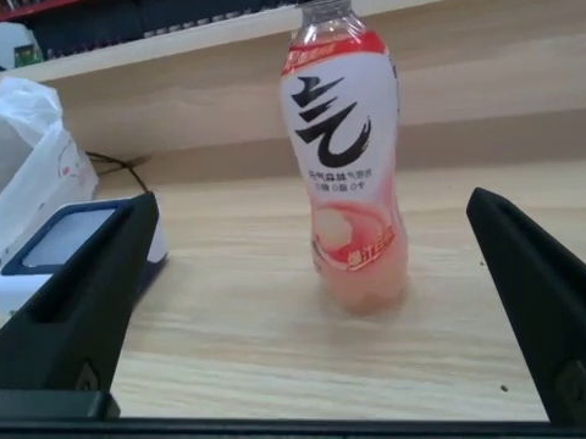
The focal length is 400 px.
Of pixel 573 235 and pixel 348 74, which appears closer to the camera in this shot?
pixel 348 74

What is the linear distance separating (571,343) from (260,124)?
56.7cm

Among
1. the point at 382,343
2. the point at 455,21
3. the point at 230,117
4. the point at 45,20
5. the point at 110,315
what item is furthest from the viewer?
the point at 45,20

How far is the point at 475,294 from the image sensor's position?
268 millimetres

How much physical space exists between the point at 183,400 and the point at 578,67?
520 mm

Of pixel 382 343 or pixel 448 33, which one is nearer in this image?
pixel 382 343

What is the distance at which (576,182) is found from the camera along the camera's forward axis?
1.160ft

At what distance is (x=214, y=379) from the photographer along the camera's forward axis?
0.834 feet

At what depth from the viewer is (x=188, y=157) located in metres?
0.63

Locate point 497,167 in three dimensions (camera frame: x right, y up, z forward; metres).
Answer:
(0.205, 0.052, 0.402)

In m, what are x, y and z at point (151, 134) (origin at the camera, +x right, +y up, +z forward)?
(-0.241, 0.145, 0.679)

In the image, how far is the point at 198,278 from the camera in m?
0.35

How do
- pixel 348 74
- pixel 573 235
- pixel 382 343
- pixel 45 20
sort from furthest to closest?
1. pixel 45 20
2. pixel 573 235
3. pixel 382 343
4. pixel 348 74

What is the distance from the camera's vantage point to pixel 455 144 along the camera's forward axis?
0.46 m

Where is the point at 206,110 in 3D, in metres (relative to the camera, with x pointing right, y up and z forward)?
(-0.134, 0.170, 0.620)

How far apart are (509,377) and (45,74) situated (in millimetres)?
623

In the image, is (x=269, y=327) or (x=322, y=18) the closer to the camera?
(x=322, y=18)

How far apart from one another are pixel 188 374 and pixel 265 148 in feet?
1.27

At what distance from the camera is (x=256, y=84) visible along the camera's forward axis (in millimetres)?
571

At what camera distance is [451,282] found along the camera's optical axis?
0.925 feet

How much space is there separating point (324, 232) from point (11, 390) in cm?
19.7

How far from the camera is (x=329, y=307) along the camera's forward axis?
28.6 centimetres

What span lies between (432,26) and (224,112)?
314 millimetres
